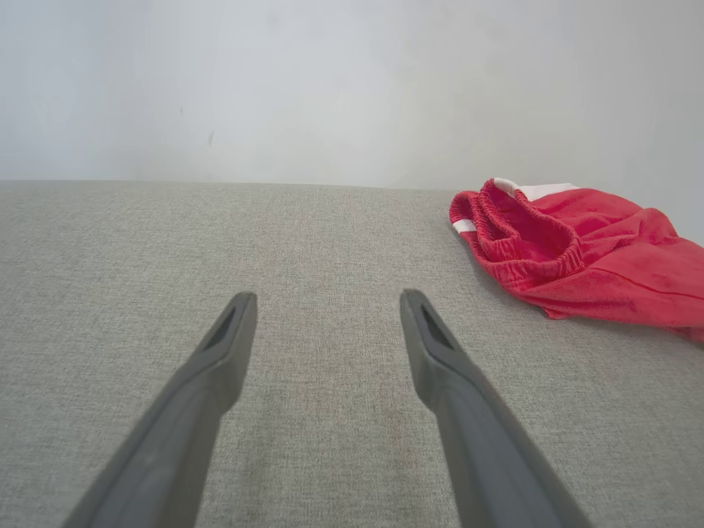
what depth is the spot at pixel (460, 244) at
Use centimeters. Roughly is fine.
28 cm.
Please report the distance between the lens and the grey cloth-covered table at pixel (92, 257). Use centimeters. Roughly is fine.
23 cm.
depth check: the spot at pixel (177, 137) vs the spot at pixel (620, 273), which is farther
The spot at pixel (177, 137).
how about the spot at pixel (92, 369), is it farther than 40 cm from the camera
No.
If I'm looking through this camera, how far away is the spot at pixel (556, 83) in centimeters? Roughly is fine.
48 cm.
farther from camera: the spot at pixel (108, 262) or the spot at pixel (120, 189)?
The spot at pixel (120, 189).
